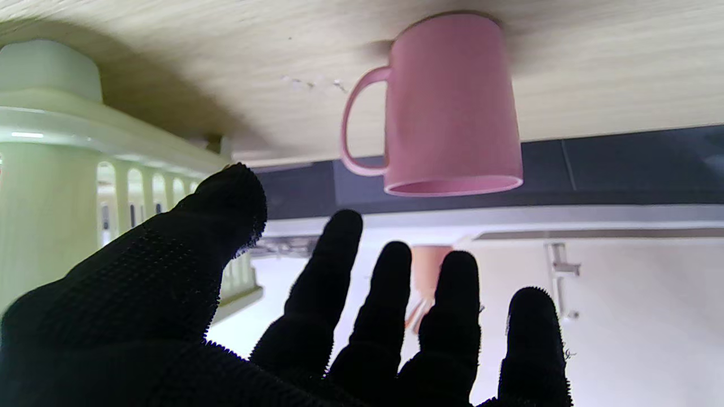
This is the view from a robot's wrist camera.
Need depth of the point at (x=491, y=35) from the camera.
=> Its depth is about 0.162 meters.
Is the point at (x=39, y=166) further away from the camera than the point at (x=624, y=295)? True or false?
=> false
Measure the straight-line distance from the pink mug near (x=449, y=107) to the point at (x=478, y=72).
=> Approximately 0.024 meters.
